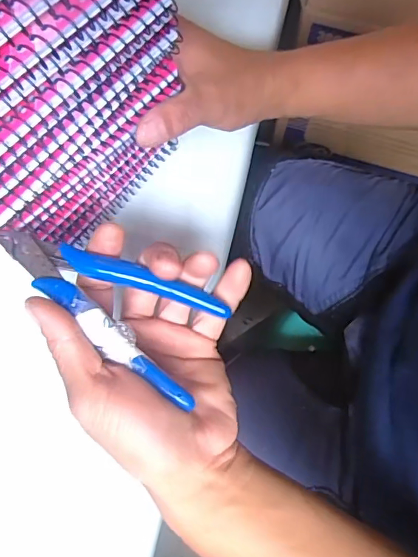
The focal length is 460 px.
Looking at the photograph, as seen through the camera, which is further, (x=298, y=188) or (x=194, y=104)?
(x=298, y=188)

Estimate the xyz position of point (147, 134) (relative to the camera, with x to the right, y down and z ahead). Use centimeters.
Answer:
(-3.3, -7.7, 24.9)

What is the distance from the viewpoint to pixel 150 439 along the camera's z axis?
18.9 cm

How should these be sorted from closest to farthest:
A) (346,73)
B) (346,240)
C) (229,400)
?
1. (229,400)
2. (346,73)
3. (346,240)

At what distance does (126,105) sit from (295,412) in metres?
0.278

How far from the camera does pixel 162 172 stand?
323mm

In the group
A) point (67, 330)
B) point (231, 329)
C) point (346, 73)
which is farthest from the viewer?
point (231, 329)

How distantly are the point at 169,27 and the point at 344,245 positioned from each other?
282 mm

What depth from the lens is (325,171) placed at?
0.489 m

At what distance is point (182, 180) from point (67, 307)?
0.147 meters

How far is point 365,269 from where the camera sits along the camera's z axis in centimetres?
43.8

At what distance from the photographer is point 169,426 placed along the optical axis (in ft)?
0.640

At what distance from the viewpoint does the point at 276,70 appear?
298mm

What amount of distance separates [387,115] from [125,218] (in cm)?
18.3

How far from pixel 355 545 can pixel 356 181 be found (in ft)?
1.142

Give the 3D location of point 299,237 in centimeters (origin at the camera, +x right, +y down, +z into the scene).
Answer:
(9.3, -4.2, 47.7)

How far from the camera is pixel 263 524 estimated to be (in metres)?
0.210

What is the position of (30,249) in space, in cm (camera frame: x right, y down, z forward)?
(-8.9, -1.4, 22.6)

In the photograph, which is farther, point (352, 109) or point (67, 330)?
point (352, 109)

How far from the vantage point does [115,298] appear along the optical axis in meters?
0.241

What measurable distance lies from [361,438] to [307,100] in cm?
25.0

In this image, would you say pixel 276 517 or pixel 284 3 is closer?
pixel 276 517

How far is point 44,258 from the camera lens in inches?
8.87
